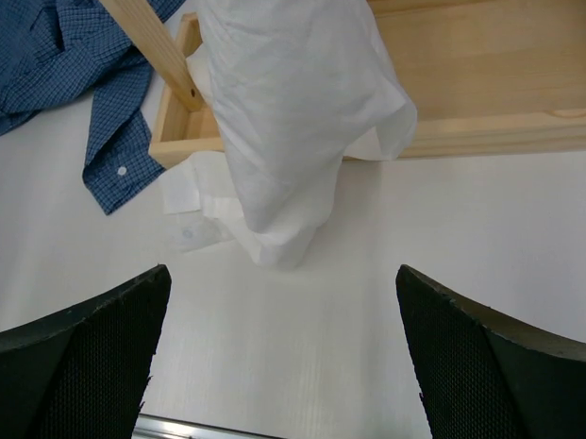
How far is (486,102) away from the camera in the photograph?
422mm

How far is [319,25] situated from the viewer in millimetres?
150

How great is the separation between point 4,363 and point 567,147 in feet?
1.535

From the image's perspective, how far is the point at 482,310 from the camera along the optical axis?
99 millimetres

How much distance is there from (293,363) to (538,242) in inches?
10.69

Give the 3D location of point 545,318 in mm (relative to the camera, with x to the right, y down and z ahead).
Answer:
(232, 91, 336)

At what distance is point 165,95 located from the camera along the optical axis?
0.492m

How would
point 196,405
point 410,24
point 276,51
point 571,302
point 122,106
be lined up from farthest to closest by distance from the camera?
point 122,106 → point 410,24 → point 196,405 → point 571,302 → point 276,51

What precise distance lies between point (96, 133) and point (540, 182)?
0.579 m

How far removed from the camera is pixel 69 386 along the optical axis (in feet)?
0.259

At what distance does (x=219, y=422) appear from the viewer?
37.7 cm

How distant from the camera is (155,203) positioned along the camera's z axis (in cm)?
49.9

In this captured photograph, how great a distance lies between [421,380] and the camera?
0.401 feet

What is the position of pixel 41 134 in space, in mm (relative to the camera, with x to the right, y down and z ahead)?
(-423, -143, 612)

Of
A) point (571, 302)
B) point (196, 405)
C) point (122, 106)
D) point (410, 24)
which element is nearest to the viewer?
point (571, 302)

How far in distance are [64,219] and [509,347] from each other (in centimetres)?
59.3

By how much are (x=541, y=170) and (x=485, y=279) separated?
13.3 cm

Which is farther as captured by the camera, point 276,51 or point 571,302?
point 571,302

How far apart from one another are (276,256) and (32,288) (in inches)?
15.22

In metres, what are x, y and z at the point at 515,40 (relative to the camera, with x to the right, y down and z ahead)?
(0.266, -0.214, 0.439)

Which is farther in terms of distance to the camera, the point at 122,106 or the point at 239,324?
the point at 122,106

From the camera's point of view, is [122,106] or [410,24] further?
[122,106]

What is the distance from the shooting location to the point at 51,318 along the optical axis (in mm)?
90
